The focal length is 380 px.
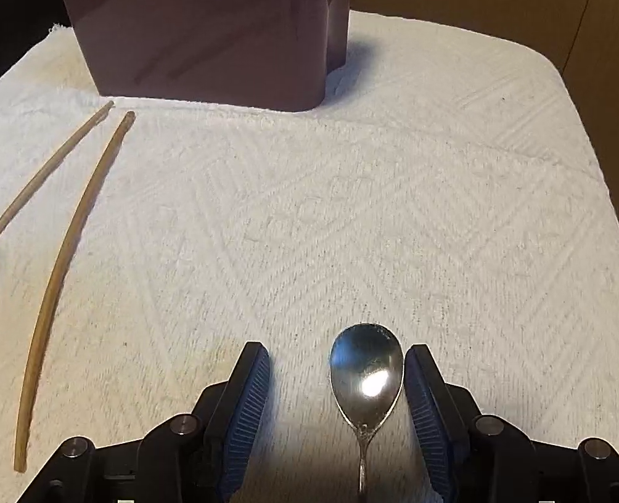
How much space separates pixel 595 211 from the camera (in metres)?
0.16

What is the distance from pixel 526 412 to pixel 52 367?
0.18m

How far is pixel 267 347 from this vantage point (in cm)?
13.0

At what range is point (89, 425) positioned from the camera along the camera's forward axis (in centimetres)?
11.3

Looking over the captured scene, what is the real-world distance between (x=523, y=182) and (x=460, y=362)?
104mm

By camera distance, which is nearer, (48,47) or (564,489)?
(564,489)

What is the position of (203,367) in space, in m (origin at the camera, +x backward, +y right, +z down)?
(-0.126, -0.038, 0.041)

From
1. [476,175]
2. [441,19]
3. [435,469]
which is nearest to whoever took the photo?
[435,469]

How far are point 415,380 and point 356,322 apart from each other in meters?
0.04

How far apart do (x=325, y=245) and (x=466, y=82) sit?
164 millimetres

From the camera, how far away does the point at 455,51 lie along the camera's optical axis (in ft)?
0.82

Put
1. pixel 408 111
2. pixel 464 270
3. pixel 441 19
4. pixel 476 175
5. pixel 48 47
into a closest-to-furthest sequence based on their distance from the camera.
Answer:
pixel 464 270 → pixel 476 175 → pixel 408 111 → pixel 48 47 → pixel 441 19

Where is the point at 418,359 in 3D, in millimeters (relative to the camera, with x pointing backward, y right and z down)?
(-109, 33, 33)

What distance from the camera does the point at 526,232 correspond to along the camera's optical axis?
15.4 cm

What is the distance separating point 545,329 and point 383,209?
0.09m

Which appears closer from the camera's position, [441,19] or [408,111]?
[408,111]

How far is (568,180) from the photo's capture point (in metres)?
0.17

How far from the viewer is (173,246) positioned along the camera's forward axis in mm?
156

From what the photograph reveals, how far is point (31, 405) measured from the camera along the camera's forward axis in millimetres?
115

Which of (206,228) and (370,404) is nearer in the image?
(370,404)

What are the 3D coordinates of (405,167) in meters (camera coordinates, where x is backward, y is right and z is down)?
(-0.176, 0.046, -0.040)

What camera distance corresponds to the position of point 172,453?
0.07m

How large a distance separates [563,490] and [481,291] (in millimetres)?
89
